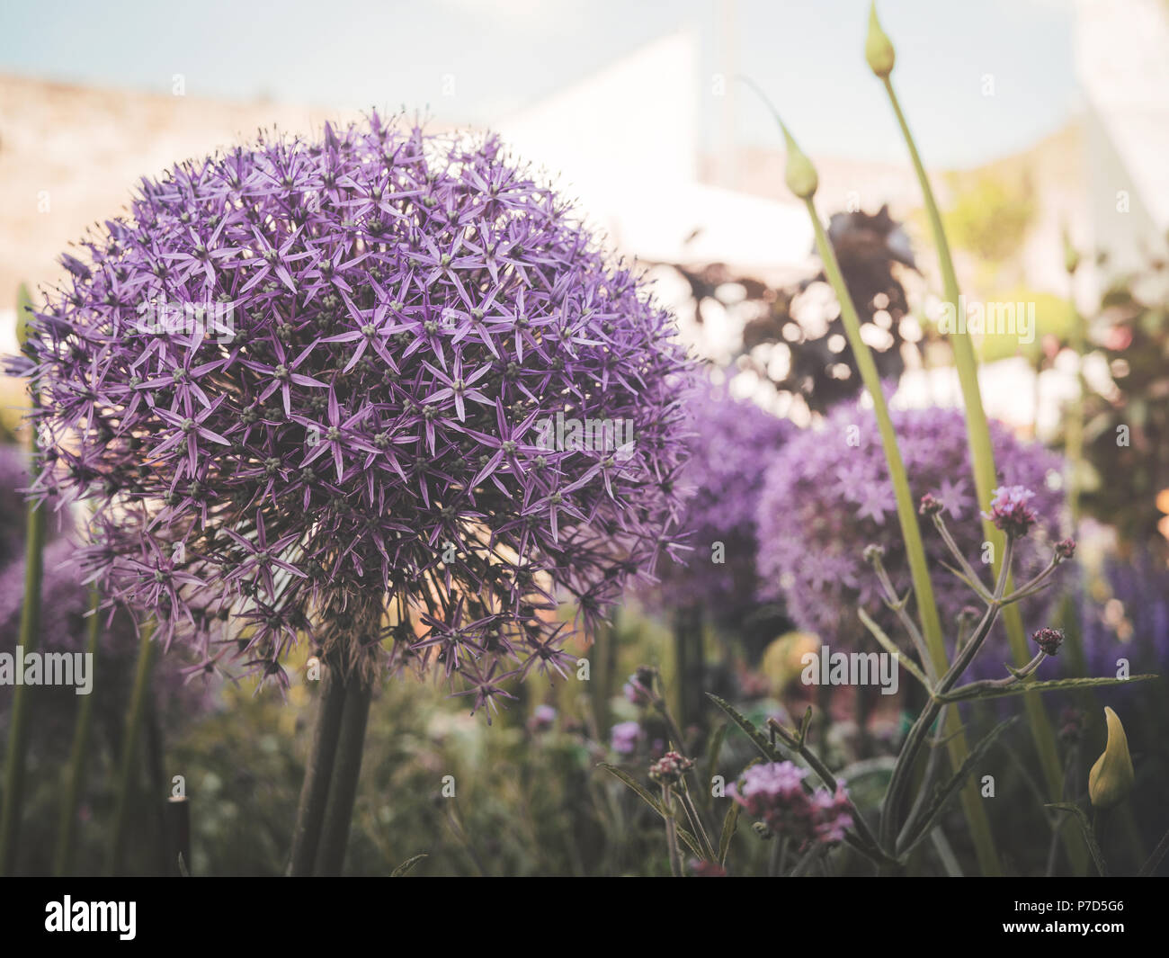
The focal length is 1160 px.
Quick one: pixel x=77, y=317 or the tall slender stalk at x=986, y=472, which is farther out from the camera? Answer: In this photo, of the tall slender stalk at x=986, y=472 and pixel x=77, y=317, the more distant one is the tall slender stalk at x=986, y=472.
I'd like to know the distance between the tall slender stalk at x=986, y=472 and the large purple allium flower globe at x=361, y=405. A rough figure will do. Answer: Measured point to point, the tall slender stalk at x=986, y=472 and the large purple allium flower globe at x=361, y=405 are 19 cm apart.
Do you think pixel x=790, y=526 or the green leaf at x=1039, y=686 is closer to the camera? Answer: From the camera's viewpoint, the closer of pixel x=790, y=526 and the green leaf at x=1039, y=686 is the green leaf at x=1039, y=686.
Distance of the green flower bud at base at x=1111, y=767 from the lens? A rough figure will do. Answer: Seen from the camera, the green flower bud at base at x=1111, y=767 lies at a depth of 28 cm.
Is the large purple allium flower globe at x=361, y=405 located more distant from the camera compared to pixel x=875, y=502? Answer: no
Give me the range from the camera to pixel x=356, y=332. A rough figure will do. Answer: The scene depth at pixel x=356, y=332 is 27 cm.
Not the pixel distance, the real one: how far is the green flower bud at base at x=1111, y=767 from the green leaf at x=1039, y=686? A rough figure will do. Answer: The 3D distance between the green flower bud at base at x=1111, y=767 and the green leaf at x=1039, y=686 comes to 3 cm.
